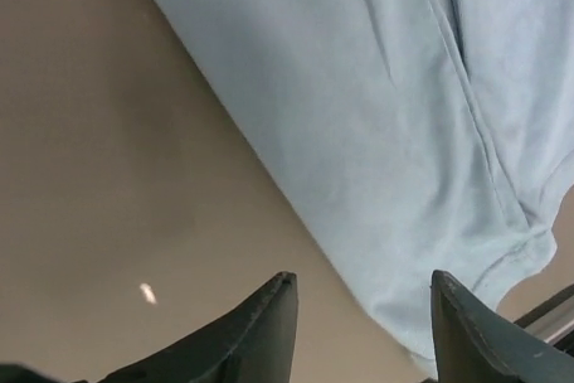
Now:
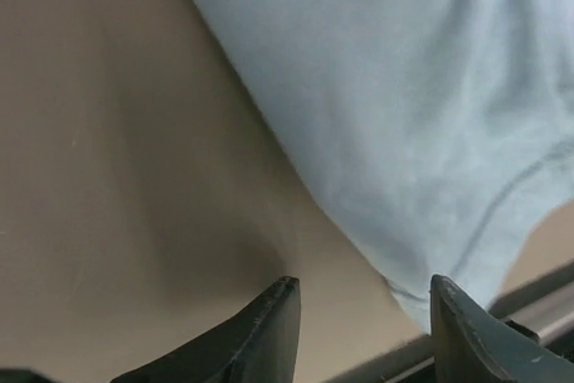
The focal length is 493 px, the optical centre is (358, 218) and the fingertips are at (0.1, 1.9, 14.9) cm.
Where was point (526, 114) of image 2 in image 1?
[490, 236]
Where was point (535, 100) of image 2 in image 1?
[494, 229]
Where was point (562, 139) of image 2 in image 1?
[515, 243]
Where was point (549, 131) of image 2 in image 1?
[506, 240]
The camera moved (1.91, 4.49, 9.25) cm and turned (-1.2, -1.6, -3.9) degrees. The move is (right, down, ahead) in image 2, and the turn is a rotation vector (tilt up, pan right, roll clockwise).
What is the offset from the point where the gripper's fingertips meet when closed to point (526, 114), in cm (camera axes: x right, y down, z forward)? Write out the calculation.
Match in image 1: (490, 236)
Lens distortion: small
Corrected for the turn = (490, 236) rotated by (1.2, 1.6, 3.9) degrees = (504, 235)
Disparity in y = 235 − 114 = 121 px
Pixels from centre = 235 − 218 = 17 px
Depth = (focal length × move down − pixels from centre × move ahead) / disparity = (493 × 4.49 − 17 × 9.25) / 121 = (2213.57 − 157.25) / 121 = 2056.32 / 121 = 17.0 cm
Right of the camera = (x − centre x) × depth / focal length = (526 − 358) × 17.0 / 493 = 5.8 cm
Down from the camera = (y − centre y) × depth / focal length = (114 − 218) × 17.0 / 493 = -3.6 cm
Offset = (right, down, depth) − fingertips = (5.8, -3.6, 17.0) − (0.1, 1.9, 14.9) = (5.7, -5.5, 2.1) cm
Is that point where the fingertips would close? no
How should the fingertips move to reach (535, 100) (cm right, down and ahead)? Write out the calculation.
Match in image 1: (494, 229)
Lens distortion: small
Corrected for the turn = (494, 229) rotated by (1.2, 1.6, 3.9) degrees = (508, 228)
Disparity in y = 228 − 100 = 128 px
Pixels from centre = 228 − 218 = 10 px
Depth = (focal length × move down − pixels from centre × move ahead) / disparity = (493 × 4.49 − 10 × 9.25) / 128 = (2213.57 − 92.5) / 128 = 2121.07 / 128 = 16.6 cm
Right of the camera = (x − centre x) × depth / focal length = (535 − 358) × 16.6 / 493 = 6.0 cm
Down from the camera = (y − centre y) × depth / focal length = (100 − 218) × 16.6 / 493 = -4.0 cm
Offset = (right, down, depth) − fingertips = (6.0, -4.0, 16.6) − (0.1, 1.9, 14.9) = (5.9, -5.9, 1.7) cm
Is that point where the fingertips would close? no
